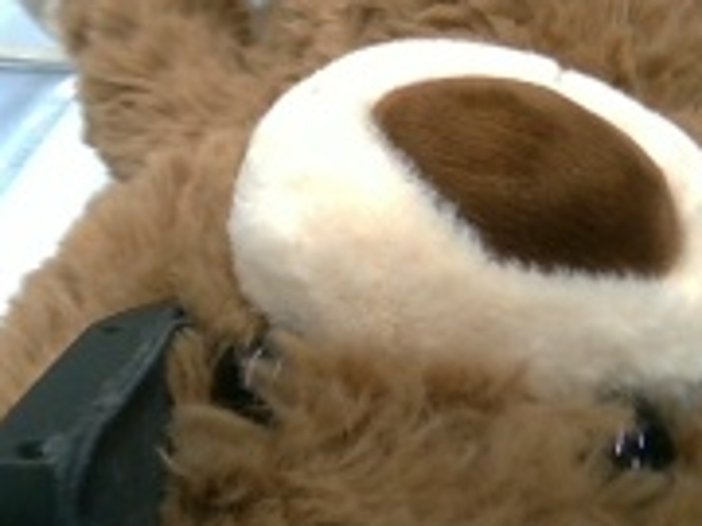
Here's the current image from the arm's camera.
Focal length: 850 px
Query: What's the z-distance of the cream muzzle at (360, 247) from the camera?
Result: approx. 0.086 m
Query: Where along the depth axis is pixel (72, 496), counting from the camera?
Result: approx. 0.066 m
Query: What is the depth value of pixel (306, 348)?
Result: approx. 0.090 m
